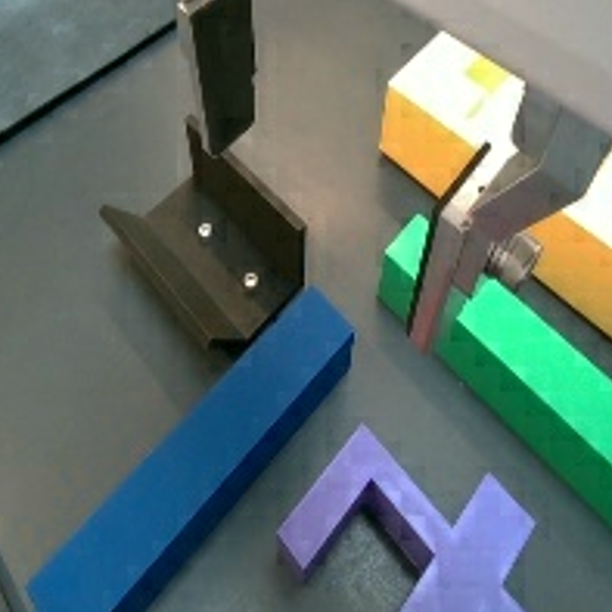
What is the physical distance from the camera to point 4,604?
10.00 inches

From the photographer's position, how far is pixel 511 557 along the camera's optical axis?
0.247 meters

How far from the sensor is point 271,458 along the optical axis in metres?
0.293

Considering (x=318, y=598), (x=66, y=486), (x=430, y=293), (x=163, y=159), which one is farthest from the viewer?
(x=163, y=159)

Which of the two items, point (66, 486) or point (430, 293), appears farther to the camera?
point (66, 486)

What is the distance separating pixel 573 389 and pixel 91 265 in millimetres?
329

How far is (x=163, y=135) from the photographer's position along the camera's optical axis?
16.56 inches

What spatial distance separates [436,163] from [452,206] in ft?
0.914

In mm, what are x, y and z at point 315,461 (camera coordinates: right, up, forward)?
(6, -72, 298)

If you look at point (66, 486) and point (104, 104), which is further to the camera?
point (104, 104)

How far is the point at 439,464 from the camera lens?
299 millimetres

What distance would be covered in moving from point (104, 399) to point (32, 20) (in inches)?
13.87

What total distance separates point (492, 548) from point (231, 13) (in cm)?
22.4

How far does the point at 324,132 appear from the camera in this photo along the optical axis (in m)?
0.426

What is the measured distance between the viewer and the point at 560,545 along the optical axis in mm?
280

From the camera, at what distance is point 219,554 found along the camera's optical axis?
272 millimetres

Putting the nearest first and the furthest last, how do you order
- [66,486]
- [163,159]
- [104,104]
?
[66,486], [163,159], [104,104]

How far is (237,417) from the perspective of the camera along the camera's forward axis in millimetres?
269

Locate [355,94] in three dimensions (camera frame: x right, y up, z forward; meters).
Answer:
(0.046, 0.146, 0.450)

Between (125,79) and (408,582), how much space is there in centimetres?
40.1

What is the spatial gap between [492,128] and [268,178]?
0.173m

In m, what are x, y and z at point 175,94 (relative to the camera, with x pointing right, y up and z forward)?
(-0.120, 0.146, 0.444)

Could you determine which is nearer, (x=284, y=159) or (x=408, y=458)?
(x=408, y=458)
